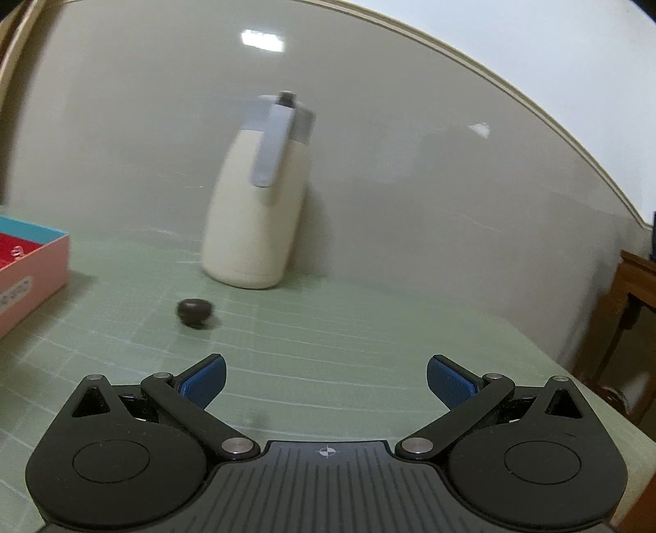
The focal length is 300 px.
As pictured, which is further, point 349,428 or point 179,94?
point 179,94

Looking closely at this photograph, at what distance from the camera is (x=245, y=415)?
7.60 inches

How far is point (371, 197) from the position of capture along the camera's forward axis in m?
0.54

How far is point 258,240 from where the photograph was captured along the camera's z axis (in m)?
0.39

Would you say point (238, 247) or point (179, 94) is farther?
point (179, 94)

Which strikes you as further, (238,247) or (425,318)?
(425,318)

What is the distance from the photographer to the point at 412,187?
0.55 m

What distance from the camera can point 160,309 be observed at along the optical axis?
28.6cm

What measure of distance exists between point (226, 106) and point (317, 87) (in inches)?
6.46

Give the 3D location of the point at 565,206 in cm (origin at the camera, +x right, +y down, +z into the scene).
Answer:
(64.5, -20.3, 62.9)

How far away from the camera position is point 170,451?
50 mm

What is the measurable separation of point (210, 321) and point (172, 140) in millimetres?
361

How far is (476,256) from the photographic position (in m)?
0.62

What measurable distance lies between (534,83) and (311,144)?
62.5cm

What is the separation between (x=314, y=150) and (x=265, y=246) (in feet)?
0.72

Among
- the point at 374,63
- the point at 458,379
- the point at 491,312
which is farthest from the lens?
the point at 491,312

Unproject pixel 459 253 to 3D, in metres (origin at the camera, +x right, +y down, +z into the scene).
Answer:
(0.281, -0.061, 0.609)

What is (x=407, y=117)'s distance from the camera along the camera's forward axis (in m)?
0.51

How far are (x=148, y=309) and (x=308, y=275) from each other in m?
0.31

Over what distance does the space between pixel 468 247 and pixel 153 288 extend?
23.12 inches

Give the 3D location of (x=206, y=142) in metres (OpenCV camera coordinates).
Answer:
(-0.209, -0.242, 0.465)

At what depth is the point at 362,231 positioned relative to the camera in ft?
1.83

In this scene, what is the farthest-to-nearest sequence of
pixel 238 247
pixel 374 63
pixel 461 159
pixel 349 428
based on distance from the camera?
pixel 461 159
pixel 374 63
pixel 238 247
pixel 349 428
